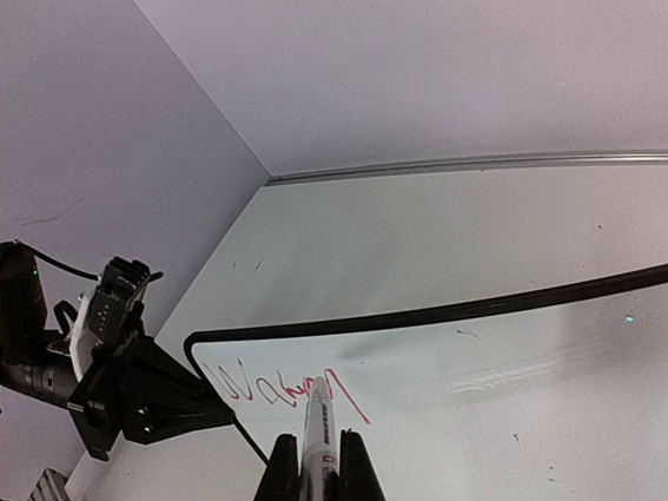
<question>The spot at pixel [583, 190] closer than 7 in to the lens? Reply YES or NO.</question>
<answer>NO</answer>
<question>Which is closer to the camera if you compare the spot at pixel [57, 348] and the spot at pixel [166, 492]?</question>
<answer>the spot at pixel [57, 348]</answer>
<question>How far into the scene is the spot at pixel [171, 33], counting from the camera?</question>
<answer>24.9 in</answer>
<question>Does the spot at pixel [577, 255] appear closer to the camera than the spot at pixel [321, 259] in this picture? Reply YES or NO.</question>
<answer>YES</answer>
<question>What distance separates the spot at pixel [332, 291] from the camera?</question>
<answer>20.4 in</answer>
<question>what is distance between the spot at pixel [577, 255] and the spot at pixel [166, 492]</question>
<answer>21.5 in</answer>
